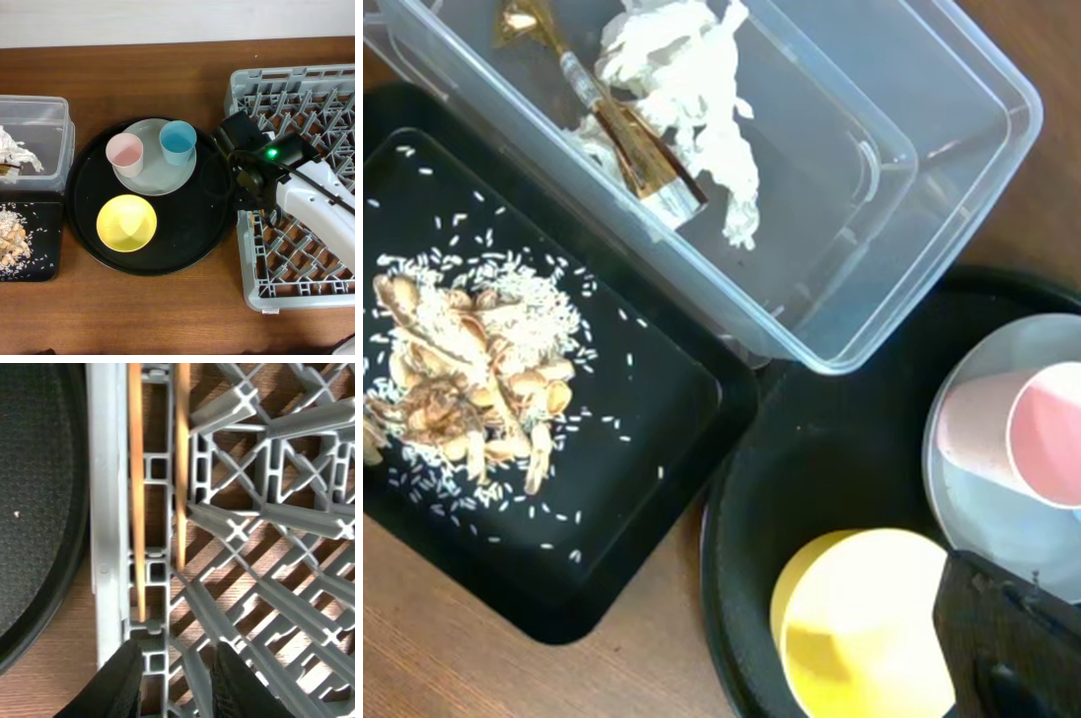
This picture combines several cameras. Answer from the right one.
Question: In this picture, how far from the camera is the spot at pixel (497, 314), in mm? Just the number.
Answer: 355

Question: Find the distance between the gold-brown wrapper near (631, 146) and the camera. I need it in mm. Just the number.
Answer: 341

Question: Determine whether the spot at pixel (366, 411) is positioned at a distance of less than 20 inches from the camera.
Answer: yes

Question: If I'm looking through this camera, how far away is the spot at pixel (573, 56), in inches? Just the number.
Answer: 13.5

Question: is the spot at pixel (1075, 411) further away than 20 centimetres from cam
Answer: yes

